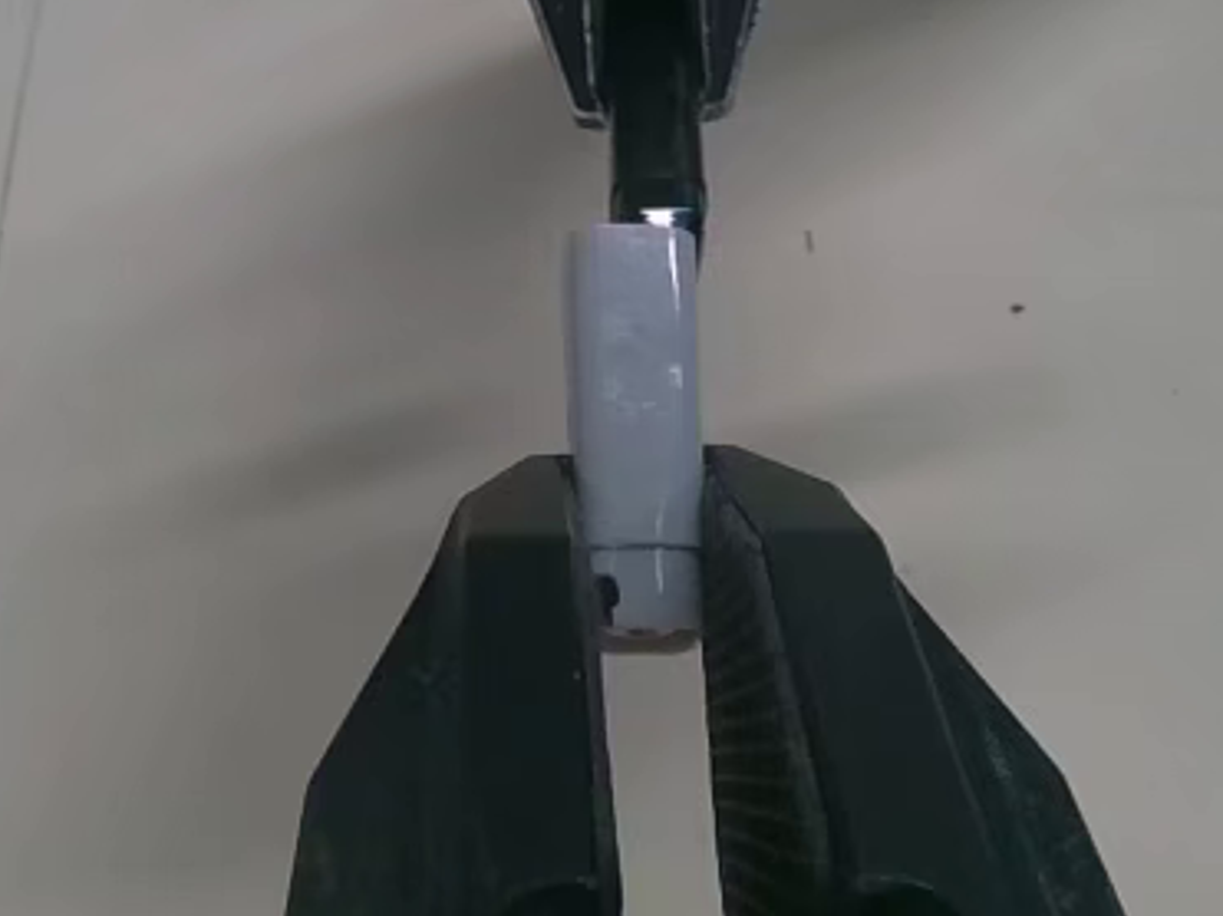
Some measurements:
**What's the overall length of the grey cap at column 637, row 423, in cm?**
Based on the photo, the length of the grey cap at column 637, row 423 is estimated at 3.2 cm.

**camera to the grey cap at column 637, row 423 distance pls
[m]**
In camera coordinates, the grey cap at column 637, row 423 has a depth of 0.094 m.

